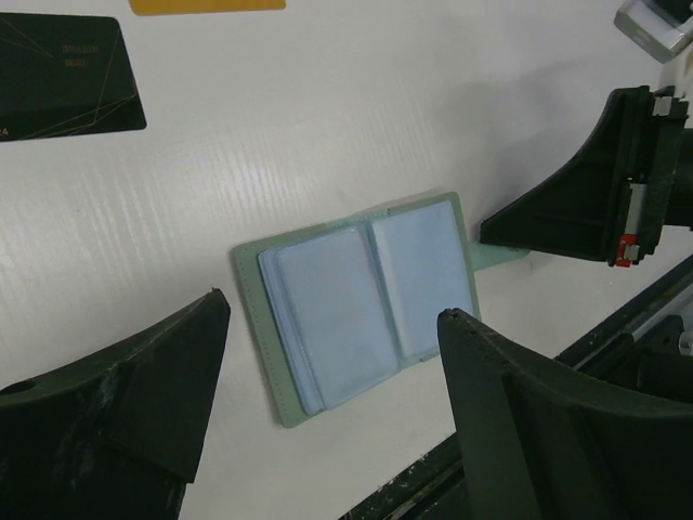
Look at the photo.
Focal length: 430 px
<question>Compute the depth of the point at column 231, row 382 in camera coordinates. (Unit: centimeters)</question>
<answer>22.3</answer>
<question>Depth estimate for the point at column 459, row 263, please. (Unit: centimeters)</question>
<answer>29.3</answer>
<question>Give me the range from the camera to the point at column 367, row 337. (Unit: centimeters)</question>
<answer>25.5</answer>
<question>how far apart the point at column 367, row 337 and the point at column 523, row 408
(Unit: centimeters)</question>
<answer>17.7</answer>
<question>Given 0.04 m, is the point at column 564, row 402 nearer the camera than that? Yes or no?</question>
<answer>No.</answer>
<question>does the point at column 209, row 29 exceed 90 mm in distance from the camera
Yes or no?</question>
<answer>Yes.</answer>
